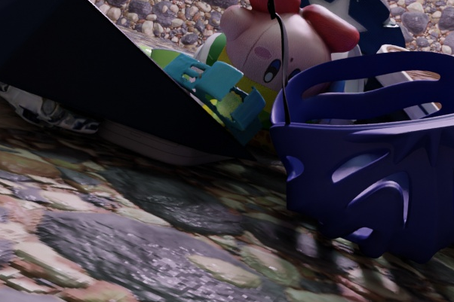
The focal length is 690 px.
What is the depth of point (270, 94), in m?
0.568
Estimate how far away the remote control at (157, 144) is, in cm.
54.4
